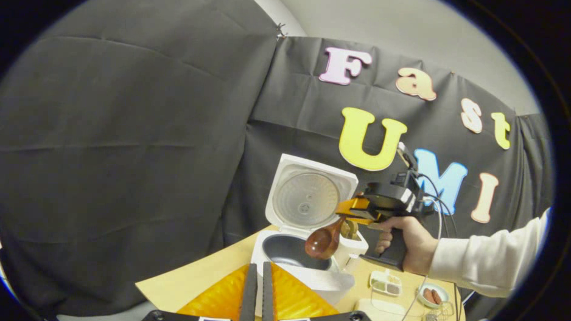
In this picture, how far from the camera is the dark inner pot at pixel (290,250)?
58.1 centimeters.
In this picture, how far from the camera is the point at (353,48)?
104.6 centimeters.
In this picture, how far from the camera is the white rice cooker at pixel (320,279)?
34.5 centimeters.
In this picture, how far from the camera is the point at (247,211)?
113.5 centimeters.
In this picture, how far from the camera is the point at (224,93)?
91.9 centimeters.
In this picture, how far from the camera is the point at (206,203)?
97.0 centimeters.
